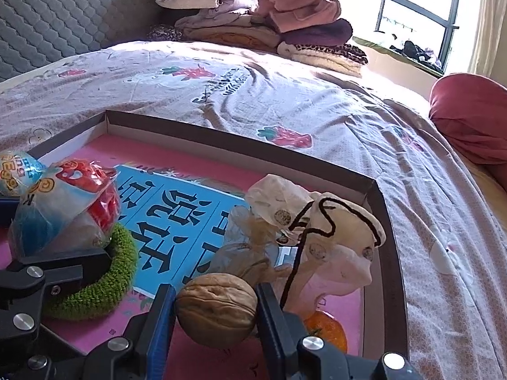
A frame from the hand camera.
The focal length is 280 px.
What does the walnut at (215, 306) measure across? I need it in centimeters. 3.2 centimeters
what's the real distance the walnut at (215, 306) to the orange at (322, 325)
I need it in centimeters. 5.0 centimeters
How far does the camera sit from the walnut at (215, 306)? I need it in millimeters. 99 millimeters
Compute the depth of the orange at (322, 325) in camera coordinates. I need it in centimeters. 10.9 centimeters
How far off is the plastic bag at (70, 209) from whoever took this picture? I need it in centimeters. 11.0 centimeters
